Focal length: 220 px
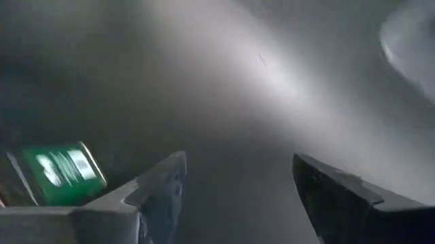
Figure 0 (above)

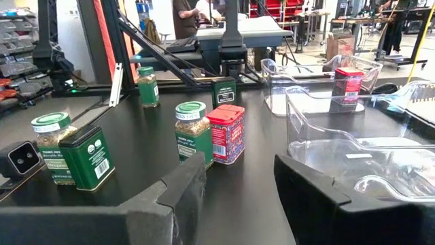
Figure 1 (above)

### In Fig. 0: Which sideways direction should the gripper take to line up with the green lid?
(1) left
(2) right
1

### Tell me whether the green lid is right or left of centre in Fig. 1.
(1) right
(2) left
2

